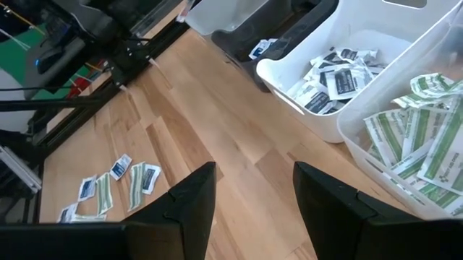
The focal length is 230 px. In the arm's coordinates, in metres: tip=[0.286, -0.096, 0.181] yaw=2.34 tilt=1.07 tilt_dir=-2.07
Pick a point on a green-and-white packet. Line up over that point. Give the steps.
Green-and-white packet: at (385, 123)
Going straight down, the gripper lands at: (334, 242)
Gap right in the picture: about 0.083 m
Gap up in the picture: about 0.097 m
Picture right, in the arm's axes = (cos(yaw), sin(yaw)) = (cos(2.34), sin(2.34)) = (-0.696, 0.718)
Picture up, in the arm's axes = (-sin(yaw), cos(yaw)) = (-0.718, -0.696)
Move = gap right * picture right + gap up * picture up = 0.083 * (-0.696, 0.718) + 0.097 * (-0.718, -0.696) = (-0.127, -0.008) m
Target = tip + move = (0.286, -0.096) + (-0.127, -0.008) = (0.159, -0.104) m
Length of the move = sqrt((-0.127)^2 + (-0.008)^2) = 0.127 m
Lined up already (within 0.02 m)? 0.127 >= 0.02, so no
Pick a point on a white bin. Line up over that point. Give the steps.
White bin: at (378, 24)
Going straight down, the gripper lands at: (334, 242)
Gap right in the picture: about 0.134 m
Gap up in the picture: about 0.270 m
Picture right, in the arm's axes = (cos(yaw), sin(yaw)) = (cos(2.34), sin(2.34)) = (-0.696, 0.718)
Picture up, in the arm's axes = (-sin(yaw), cos(yaw)) = (-0.718, -0.696)
Move = gap right * picture right + gap up * picture up = 0.134 * (-0.696, 0.718) + 0.270 * (-0.718, -0.696) = (-0.287, -0.092) m
Target = tip + move = (0.286, -0.096) + (-0.287, -0.092) = (-0.001, -0.188) m
Length of the move = sqrt((-0.287)^2 + (-0.092)^2) = 0.301 m
Lined up already (within 0.02 m)? 0.301 >= 0.02, so no
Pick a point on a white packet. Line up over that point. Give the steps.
White packet: at (121, 165)
Going straight down, the gripper lands at: (334, 242)
Gap right in the picture: about -0.371 m
Gap up in the picture: about 0.173 m
Picture right, in the arm's axes = (cos(yaw), sin(yaw)) = (cos(2.34), sin(2.34)) = (-0.696, 0.718)
Picture up, in the arm's axes = (-sin(yaw), cos(yaw)) = (-0.718, -0.696)
Move = gap right * picture right + gap up * picture up = -0.371 * (-0.696, 0.718) + 0.173 * (-0.718, -0.696) = (0.134, -0.387) m
Target = tip + move = (0.286, -0.096) + (0.134, -0.387) = (0.420, -0.483) m
Length of the move = sqrt(0.134^2 + (-0.387)^2) = 0.410 m
Lined up already (within 0.02 m)? 0.410 >= 0.02, so no
